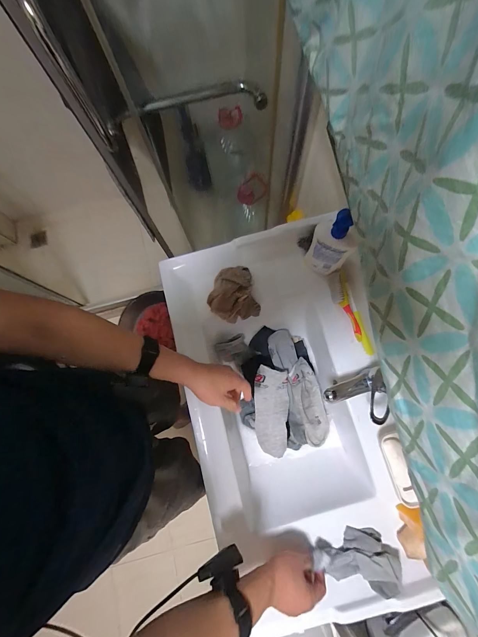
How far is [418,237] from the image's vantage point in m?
0.178

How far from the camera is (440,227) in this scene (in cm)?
16.3

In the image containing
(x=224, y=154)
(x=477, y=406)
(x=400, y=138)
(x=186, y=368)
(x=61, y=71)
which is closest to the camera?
(x=477, y=406)

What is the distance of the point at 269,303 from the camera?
703 millimetres

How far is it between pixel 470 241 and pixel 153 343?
41.7 centimetres

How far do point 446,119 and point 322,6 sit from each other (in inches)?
8.72

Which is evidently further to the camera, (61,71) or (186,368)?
(61,71)

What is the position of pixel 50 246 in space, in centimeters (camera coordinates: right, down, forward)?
(-125.5, -47.7, 185.1)

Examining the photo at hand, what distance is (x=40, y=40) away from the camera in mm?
494

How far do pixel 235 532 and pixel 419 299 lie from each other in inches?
23.07

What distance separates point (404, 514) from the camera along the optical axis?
1.724ft

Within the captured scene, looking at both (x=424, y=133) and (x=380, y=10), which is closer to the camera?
(x=424, y=133)

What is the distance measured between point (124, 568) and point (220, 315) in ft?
4.673

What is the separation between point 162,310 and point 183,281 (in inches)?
33.22

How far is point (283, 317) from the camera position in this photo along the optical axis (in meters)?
0.729

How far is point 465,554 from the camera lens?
180 millimetres

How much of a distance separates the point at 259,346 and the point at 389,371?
506 millimetres

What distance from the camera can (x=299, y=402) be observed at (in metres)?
0.670

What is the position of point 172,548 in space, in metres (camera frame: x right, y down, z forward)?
(-0.328, 1.154, 1.306)

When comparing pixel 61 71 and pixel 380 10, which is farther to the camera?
pixel 61 71

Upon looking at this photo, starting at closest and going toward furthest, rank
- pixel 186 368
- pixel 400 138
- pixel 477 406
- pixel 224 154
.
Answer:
1. pixel 477 406
2. pixel 400 138
3. pixel 186 368
4. pixel 224 154

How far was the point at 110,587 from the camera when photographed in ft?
3.889

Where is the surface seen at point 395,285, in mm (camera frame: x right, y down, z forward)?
(126, -26, 214)
